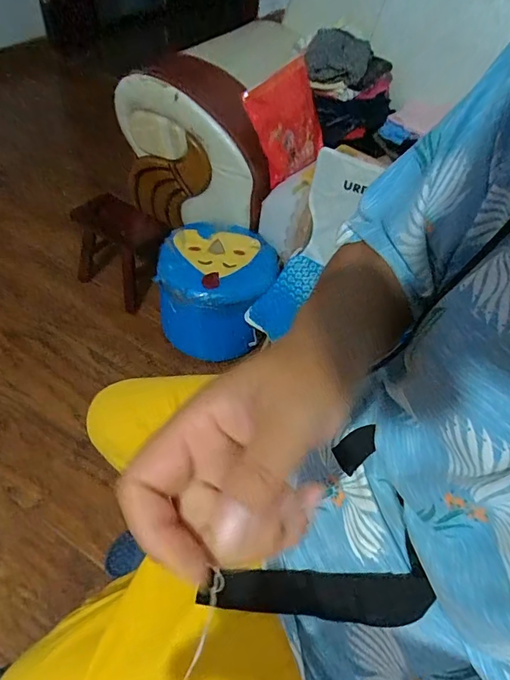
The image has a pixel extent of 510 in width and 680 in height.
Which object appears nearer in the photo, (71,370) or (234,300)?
(234,300)

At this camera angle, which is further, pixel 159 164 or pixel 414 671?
pixel 159 164

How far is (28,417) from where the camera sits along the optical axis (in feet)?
3.681

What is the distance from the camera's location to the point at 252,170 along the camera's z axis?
1199mm

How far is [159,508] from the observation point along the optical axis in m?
0.168

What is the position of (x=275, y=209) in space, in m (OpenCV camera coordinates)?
(0.055, -0.350, 1.201)

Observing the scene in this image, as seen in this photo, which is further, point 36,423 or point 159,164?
point 159,164

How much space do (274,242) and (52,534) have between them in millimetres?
866

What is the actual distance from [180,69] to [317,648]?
1.288 metres

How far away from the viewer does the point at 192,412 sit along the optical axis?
0.596 ft

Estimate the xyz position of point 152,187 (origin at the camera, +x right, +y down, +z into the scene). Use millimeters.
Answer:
(-296, -441, 1294)

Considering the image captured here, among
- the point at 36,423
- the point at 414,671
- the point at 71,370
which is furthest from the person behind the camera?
the point at 71,370

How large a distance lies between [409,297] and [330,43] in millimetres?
1187

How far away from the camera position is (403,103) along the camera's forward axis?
53.00 inches

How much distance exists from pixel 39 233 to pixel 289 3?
3.693 ft

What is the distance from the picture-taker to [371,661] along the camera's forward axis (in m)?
0.338

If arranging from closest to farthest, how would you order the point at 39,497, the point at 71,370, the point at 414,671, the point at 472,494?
the point at 472,494 < the point at 414,671 < the point at 39,497 < the point at 71,370

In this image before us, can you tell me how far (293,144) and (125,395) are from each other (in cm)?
83.0

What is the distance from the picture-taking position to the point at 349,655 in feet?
1.129

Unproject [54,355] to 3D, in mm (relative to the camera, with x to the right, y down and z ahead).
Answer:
(-560, 42, 1247)

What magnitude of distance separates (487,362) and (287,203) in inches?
39.60

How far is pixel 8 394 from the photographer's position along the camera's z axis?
3.772ft

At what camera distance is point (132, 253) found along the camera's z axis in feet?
4.321
